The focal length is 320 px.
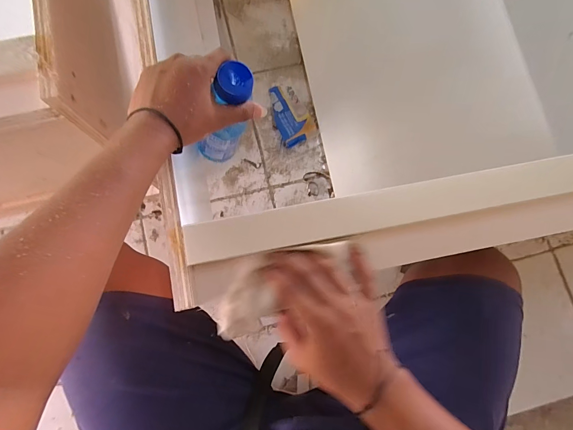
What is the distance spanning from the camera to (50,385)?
20.6cm

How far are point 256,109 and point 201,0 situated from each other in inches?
27.45

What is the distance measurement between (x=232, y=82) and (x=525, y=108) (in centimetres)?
56.3

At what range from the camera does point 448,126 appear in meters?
0.66

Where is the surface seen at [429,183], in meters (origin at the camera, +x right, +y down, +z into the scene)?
(0.165, -0.037, 0.370)

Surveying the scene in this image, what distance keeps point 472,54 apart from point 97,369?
0.81 m

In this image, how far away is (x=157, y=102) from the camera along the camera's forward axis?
0.988ft

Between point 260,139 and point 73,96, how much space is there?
1.458ft

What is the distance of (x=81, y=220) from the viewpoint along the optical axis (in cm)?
23.3

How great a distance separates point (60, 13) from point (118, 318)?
381mm

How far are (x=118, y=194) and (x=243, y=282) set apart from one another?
141mm

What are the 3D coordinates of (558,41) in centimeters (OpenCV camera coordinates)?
(74.2, -47.2, 87.4)

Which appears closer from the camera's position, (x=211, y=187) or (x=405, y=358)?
(x=405, y=358)

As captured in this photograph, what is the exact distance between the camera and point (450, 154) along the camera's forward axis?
0.66 m

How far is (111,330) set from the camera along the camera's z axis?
0.36m

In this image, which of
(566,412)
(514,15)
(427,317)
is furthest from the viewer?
(514,15)

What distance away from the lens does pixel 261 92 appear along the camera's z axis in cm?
81.0

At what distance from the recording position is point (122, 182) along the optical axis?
261 mm

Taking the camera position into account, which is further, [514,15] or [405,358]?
[514,15]

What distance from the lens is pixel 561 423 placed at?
681 millimetres

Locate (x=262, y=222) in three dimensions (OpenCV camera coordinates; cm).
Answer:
(-2.4, 0.7, 32.5)

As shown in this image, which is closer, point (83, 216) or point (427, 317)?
point (83, 216)

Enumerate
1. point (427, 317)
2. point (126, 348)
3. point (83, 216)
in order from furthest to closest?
point (427, 317) > point (126, 348) > point (83, 216)
